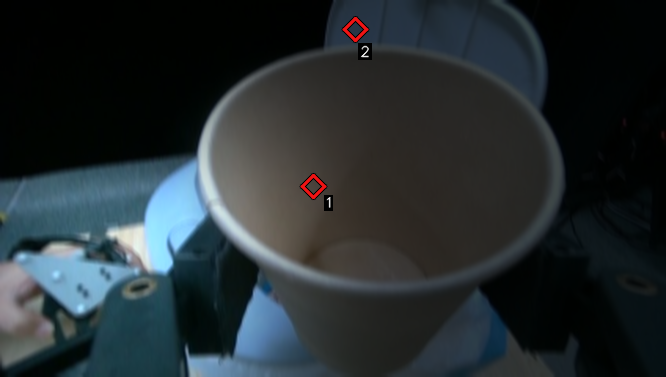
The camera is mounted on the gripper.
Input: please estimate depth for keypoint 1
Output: The camera is 12.9cm from keypoint 1.
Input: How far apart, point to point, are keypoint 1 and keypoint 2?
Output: About 16.5cm, straight-line.
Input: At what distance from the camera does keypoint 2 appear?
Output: It's roughly 24.6cm from the lens.
